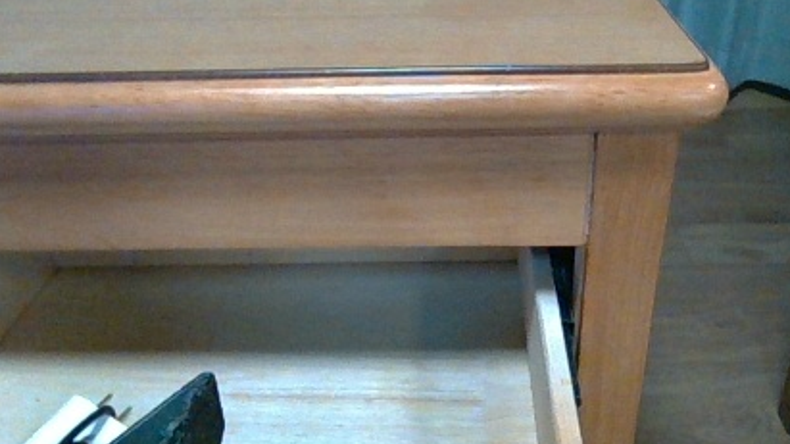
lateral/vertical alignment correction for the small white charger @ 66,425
Left 20.3 cm / down 20.6 cm
